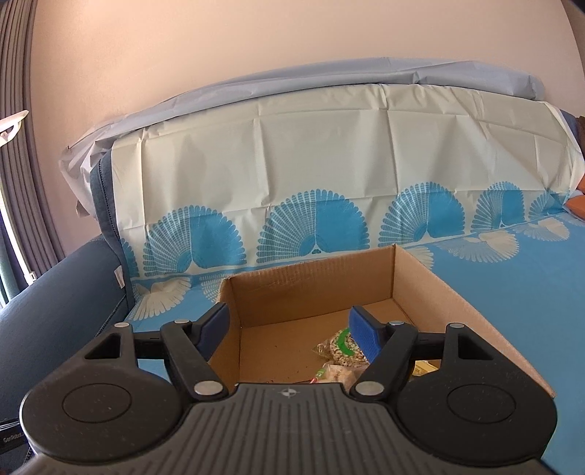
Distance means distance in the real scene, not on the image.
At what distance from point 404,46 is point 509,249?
2.310ft

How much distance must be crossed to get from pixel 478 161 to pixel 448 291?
0.575 meters

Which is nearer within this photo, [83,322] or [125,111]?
[83,322]

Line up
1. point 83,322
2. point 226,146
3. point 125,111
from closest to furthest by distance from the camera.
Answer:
point 83,322, point 226,146, point 125,111

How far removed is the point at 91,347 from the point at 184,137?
632 millimetres

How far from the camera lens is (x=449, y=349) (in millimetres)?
70

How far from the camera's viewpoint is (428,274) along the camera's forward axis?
324mm

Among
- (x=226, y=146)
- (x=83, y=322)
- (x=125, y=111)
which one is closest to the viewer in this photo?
(x=83, y=322)

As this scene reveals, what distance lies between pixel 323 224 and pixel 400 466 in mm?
617

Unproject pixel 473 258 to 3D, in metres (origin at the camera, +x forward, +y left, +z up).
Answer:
(0.547, -0.442, -0.030)

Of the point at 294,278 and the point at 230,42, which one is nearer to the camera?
the point at 294,278

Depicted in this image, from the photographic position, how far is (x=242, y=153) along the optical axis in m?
0.605

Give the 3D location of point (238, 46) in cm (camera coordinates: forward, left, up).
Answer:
(65.1, 15.3, 59.9)

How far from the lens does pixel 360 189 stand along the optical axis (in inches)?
24.78

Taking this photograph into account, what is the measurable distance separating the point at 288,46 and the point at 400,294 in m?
0.744

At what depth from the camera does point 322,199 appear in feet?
2.065

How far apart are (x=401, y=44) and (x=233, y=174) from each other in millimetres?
704

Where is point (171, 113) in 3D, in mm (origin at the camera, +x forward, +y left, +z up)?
(585, 298, 332)

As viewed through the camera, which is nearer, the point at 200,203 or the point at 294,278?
the point at 294,278

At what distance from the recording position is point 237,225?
2.071ft

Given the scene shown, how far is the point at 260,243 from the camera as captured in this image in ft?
2.085

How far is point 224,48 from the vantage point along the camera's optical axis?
649 mm

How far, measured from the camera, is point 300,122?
1.967 feet
